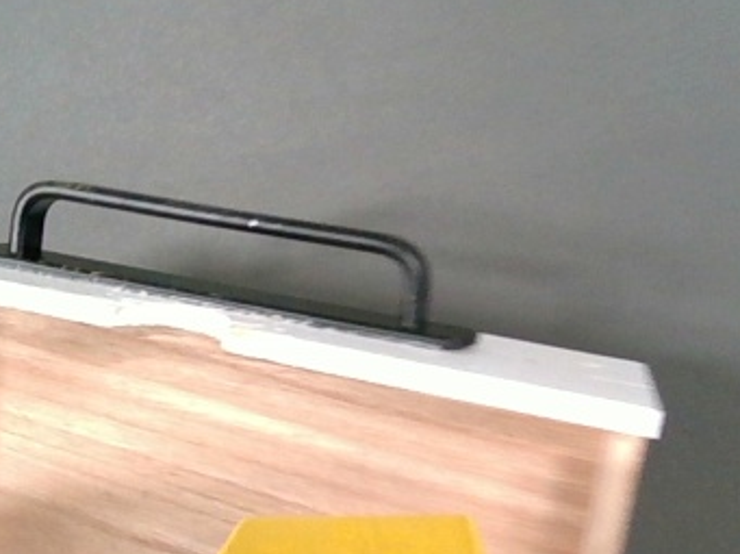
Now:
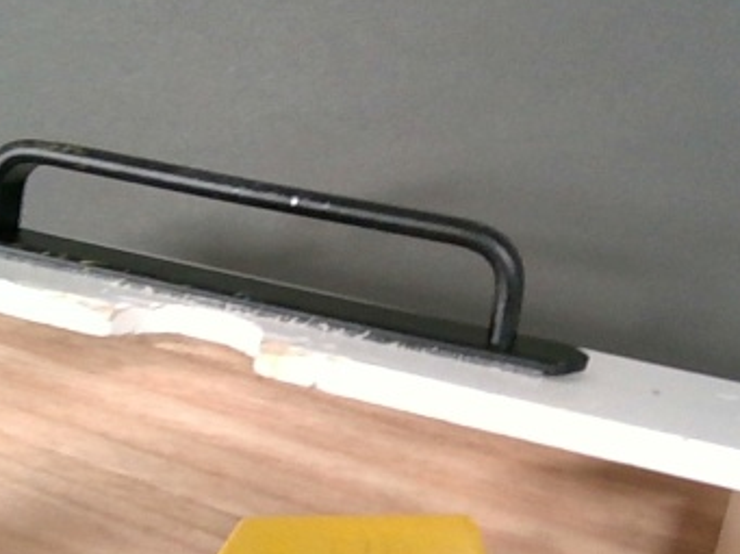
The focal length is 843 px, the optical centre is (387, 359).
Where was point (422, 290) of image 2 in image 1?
[373, 297]
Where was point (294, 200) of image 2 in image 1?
[253, 222]
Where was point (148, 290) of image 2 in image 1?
[143, 293]
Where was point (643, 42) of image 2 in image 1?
[546, 88]
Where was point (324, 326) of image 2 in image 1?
[277, 317]
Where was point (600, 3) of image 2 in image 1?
[509, 57]
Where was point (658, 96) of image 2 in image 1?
[560, 132]
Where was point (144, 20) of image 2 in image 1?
[136, 78]
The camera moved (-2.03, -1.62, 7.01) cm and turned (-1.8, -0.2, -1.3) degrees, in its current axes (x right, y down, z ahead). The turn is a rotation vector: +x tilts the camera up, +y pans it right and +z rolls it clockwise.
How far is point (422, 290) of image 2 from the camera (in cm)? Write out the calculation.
In image 1: (373, 297)
Lens distortion: small
Without the rotation = (373, 297) rotated by (1.8, 0.2, 1.3) degrees = (378, 270)
Disparity in x = 378 - 422 = -44 px
Pixels from centre = 378 - 387 = -9 px
Depth = (focal length * move right - pixels from centre * move ahead) / disparity = (843 * (-2.03) - (-9) * 7.01) / (-44) = (-1711.29 - (-63.09)) / (-44) = -1648.2 / (-44) = 37.5 cm
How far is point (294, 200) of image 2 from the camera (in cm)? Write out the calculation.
In image 1: (253, 222)
Lens distortion: small
Without the rotation = (253, 222) rotated by (1.8, 0.2, 1.3) degrees = (259, 192)
Disparity in x = 259 - 294 = -35 px
Pixels from centre = 259 - 387 = -128 px
Depth = (focal length * move right - pixels from centre * move ahead) / disparity = (843 * (-2.03) - (-128) * 7.01) / (-35) = (-1711.29 - (-897.28)) / (-35) = -814.01 / (-35) = 23.3 cm
